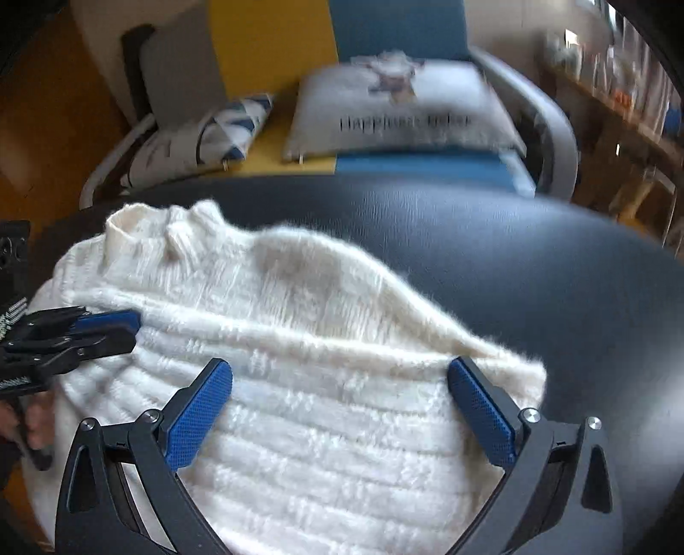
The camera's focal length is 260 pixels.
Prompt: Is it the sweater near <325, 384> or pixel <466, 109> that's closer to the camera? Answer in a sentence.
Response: Of the sweater near <325, 384> and pixel <466, 109>, the lower depth value goes to the sweater near <325, 384>.

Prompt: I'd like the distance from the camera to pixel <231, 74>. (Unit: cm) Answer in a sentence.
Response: Relative to the camera, pixel <231, 74> sits at a depth of 58.9 centimetres.

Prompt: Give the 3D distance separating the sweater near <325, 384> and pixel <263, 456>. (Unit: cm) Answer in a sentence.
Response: Pixel <263, 456> lies at a distance from the sweater near <325, 384> of about 4.4 centimetres.

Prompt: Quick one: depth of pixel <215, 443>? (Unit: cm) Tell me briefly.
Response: Pixel <215, 443> appears at a camera distance of 9.6 centimetres.

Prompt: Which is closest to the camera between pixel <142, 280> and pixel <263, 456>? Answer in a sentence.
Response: Measured from the camera, the closer of pixel <142, 280> and pixel <263, 456> is pixel <263, 456>.

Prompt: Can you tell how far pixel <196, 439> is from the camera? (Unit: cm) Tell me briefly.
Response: The image puts pixel <196, 439> at a depth of 7.3 centimetres.

